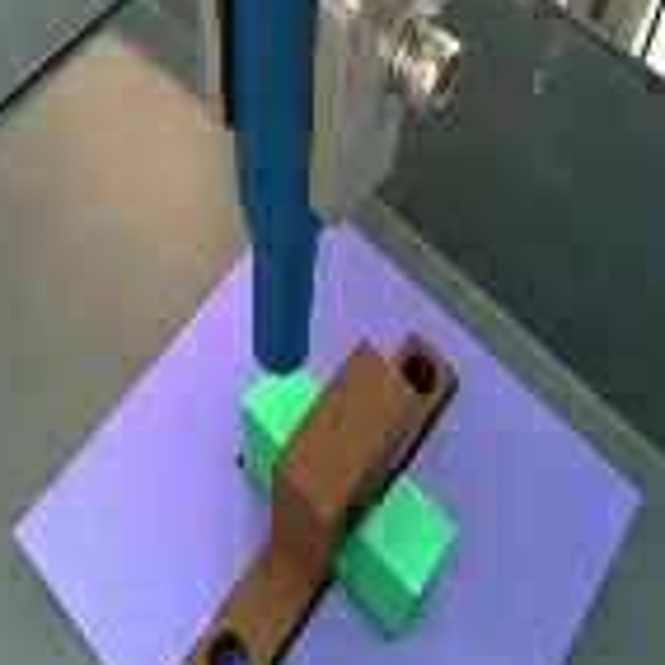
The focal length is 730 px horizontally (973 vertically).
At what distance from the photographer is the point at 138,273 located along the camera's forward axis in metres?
0.48

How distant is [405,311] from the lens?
427mm

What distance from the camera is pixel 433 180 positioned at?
494 millimetres

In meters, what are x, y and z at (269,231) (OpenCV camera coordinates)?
(-0.013, -0.016, 0.151)

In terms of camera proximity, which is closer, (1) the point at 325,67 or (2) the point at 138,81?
(1) the point at 325,67

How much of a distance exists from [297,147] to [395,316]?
295 millimetres

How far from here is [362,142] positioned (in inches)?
5.08

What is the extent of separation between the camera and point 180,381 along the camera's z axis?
39.6 centimetres

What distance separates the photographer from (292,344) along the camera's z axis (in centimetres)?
18.6

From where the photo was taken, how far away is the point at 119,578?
35.3 cm

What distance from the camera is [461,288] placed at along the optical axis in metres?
0.50

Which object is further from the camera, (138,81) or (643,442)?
(138,81)

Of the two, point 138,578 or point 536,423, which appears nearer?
point 138,578

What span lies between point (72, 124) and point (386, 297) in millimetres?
266

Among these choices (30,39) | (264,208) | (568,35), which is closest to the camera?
(264,208)

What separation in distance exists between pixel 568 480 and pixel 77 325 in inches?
11.90

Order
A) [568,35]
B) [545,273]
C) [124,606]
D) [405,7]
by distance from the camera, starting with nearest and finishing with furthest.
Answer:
[405,7]
[124,606]
[568,35]
[545,273]

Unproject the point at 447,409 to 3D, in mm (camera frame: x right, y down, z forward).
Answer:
(61, 31, 406)

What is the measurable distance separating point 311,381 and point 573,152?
196 millimetres

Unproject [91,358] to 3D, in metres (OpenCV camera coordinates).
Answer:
(-0.154, 0.012, 0.456)

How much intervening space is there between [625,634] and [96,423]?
1.038ft

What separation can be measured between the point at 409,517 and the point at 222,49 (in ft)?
0.73

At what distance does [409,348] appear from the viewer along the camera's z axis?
0.41 m
